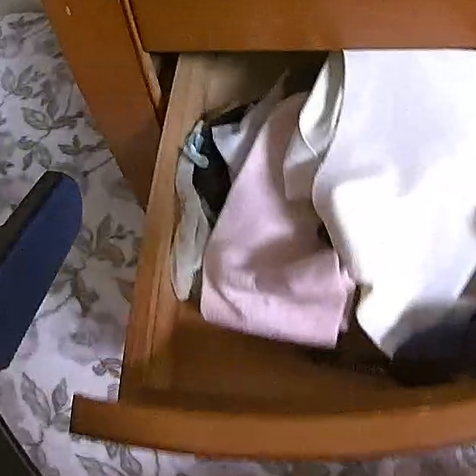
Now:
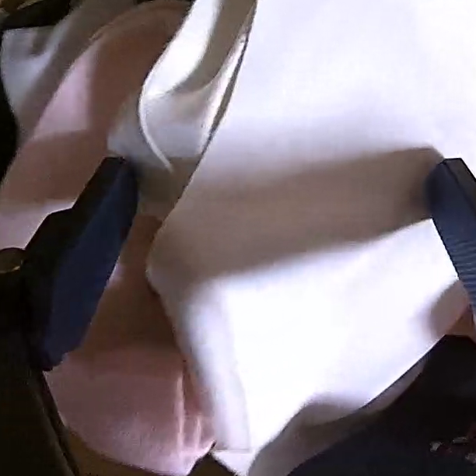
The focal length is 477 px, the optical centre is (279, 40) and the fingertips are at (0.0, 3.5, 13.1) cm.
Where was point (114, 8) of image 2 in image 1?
[272, 104]
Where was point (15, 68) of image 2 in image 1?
[225, 141]
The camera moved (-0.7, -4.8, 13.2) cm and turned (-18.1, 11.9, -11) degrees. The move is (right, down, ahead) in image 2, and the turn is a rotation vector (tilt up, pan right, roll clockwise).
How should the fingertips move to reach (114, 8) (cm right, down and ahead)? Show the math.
Same point in image 1: (272, 104)
Lens distortion: small
Without the rotation = (272, 104) rotated by (18.1, -11.9, 11) degrees = (173, -61)
Parallax in y = -61 − 8 = -69 px
Pixels from centre = -61 − 40 = -101 px
Depth = (focal length × move down − pixels from centre × move ahead) / parallax = (477 × (-4.8) − (-101) × 13.2) / (-69) = (-2289.6 − (-1333.2)) / (-69) = -956.4 / (-69) = 13.9 cm
Right of the camera ≈ -5.0 cm
Down from the camera ≈ -1.0 cm
From the fingertips = (right, down, depth) − fingertips = (-5.0, -1.0, 13.9) − (0.0, 3.5, 13.1) = (-5.0, -4.5, 0.8) cm
Between the fingers? no
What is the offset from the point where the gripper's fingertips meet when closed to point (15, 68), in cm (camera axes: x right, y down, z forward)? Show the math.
Same point in image 1: (225, 141)
Lens distortion: too large to triangulate
Depth by eye ≈ 13.6 cm
Right of the camera ≈ -8.4 cm
Down from the camera ≈ 0.9 cm
From the fingertips = (right, down, depth) − fingertips = (-8.4, 0.9, 13.6) − (0.0, 3.5, 13.1) = (-8.4, -2.6, 0.5) cm
Between the fingers? no
